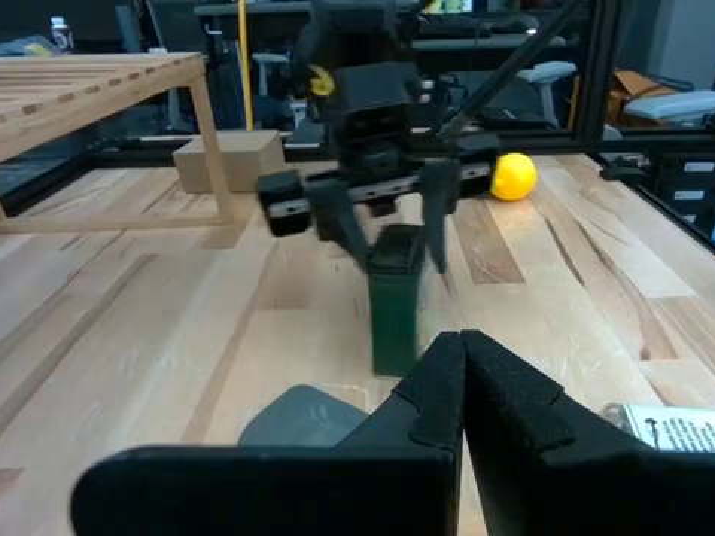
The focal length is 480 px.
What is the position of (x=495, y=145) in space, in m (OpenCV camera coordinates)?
(0.103, -0.092, 0.354)

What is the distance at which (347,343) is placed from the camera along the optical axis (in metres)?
0.35

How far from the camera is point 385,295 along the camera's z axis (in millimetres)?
289

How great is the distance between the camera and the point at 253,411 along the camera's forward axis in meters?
0.30

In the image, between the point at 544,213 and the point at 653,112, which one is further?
the point at 653,112

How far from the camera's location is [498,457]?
7.1cm

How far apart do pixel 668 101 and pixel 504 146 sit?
626 mm

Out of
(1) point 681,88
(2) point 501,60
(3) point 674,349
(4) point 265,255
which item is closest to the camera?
(3) point 674,349

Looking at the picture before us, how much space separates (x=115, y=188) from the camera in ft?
2.25

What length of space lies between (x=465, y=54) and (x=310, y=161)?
1.540 feet

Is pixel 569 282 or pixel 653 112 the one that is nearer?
pixel 569 282

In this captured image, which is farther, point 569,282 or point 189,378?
point 569,282

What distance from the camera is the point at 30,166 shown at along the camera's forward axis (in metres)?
0.70

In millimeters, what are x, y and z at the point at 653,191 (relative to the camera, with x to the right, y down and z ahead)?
(460, -120, 709)

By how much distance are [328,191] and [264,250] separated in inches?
6.68

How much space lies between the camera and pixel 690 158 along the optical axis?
0.68 metres

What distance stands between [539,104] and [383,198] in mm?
1306

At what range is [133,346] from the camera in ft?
1.21

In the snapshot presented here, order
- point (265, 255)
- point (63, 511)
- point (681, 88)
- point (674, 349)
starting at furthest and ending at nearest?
point (681, 88)
point (265, 255)
point (674, 349)
point (63, 511)

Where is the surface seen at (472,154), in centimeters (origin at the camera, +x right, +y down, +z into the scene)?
(8.6, -8.5, 35.4)

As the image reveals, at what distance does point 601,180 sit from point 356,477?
2.177ft

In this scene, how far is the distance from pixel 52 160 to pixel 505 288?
2.201 feet

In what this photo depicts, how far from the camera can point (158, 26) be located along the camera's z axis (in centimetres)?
217.8
